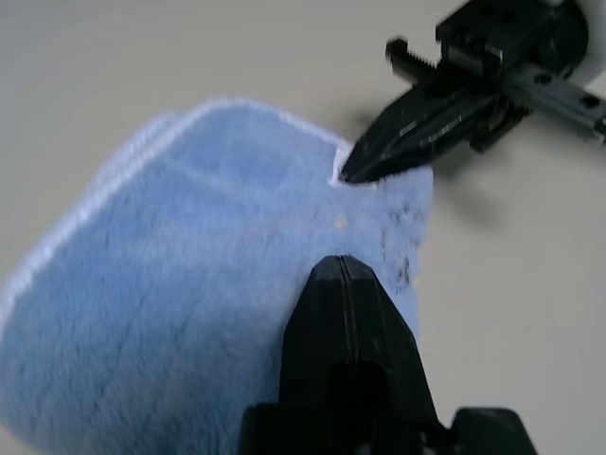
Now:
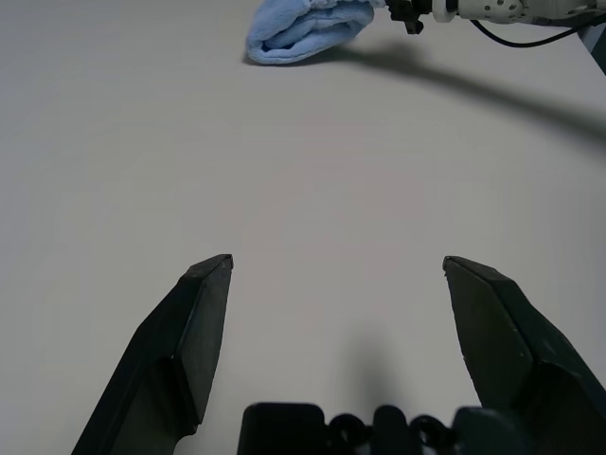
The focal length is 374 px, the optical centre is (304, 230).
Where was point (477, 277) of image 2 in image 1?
on the gripper
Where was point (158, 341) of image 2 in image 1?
on the gripper
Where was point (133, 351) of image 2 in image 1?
on the gripper
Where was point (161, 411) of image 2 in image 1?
on the gripper
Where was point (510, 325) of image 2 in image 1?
on the gripper
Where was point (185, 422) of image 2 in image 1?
on the gripper
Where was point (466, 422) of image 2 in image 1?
on the gripper
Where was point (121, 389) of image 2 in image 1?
on the gripper
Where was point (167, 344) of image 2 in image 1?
on the gripper
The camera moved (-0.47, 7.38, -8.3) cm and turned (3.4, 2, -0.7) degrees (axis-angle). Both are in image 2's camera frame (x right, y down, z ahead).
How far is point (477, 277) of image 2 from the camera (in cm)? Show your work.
Match in image 1: it moves with the camera, so can't triangulate
Depth: about 9.7 cm
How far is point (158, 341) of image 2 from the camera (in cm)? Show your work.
Match in image 1: it moves with the camera, so can't triangulate
Depth: about 7.6 cm
